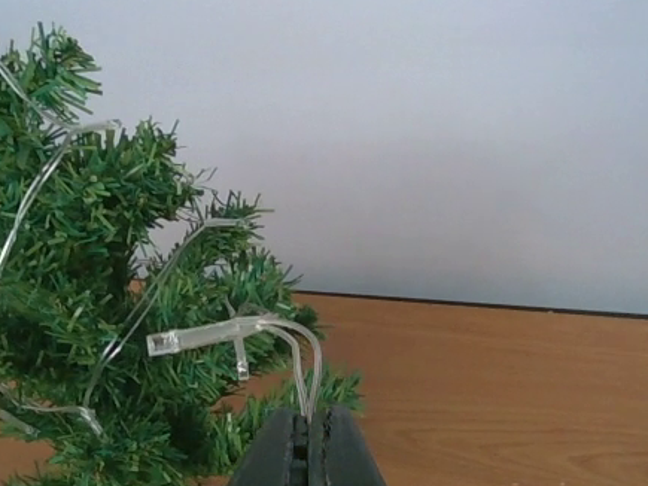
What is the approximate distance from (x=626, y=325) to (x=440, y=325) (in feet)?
0.61

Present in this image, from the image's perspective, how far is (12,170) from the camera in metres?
0.25

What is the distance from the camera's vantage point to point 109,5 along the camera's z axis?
2.146 ft

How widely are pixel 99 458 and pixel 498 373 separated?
42.5 centimetres

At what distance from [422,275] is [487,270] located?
0.08 m

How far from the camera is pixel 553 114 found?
0.55 m

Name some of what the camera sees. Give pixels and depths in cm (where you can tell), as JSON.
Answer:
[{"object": "tree", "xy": [67, 267], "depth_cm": 26.3}, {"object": "wire", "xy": [231, 327]}]

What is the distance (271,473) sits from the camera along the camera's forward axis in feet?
0.23

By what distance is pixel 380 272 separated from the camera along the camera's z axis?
0.73m

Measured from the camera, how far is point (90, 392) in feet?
0.90

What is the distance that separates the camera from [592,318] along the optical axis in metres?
0.62

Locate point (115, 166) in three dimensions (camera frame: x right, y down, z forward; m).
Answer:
(-0.097, -0.036, 0.267)

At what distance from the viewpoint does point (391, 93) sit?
0.60m

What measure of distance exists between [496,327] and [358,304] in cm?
16.7

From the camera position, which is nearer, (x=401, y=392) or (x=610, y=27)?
(x=610, y=27)

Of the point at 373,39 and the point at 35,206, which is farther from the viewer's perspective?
the point at 373,39

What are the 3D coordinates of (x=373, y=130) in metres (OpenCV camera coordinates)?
(0.052, -0.121, 0.627)

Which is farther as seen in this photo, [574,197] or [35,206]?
[574,197]
